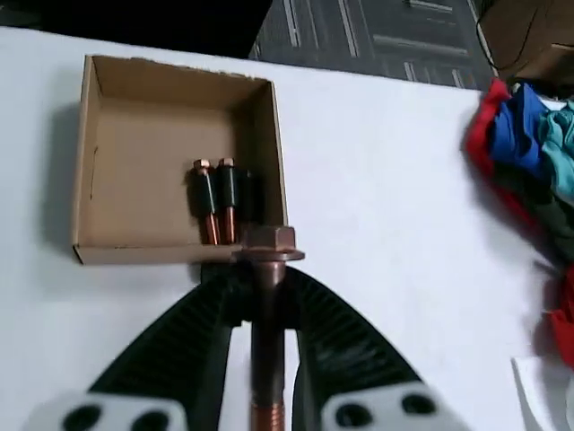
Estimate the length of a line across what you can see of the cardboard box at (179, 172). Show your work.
Physical size ≈ 16.9 cm
Edge pixels: (179, 66), (179, 261)
Size in pixels = 261 - 66 = 195 px
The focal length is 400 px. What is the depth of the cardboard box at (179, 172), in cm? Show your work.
Depth = focal length * physical size / size in pixels = 400 * 16.9 / 195 = 34.7 cm
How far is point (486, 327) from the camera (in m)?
0.405
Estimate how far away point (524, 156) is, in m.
0.434
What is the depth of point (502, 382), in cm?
38.7
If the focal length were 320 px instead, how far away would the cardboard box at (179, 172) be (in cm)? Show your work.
Depth = focal length * physical size / size in pixels = 320 * 16.9 / 195 = 27.7 cm
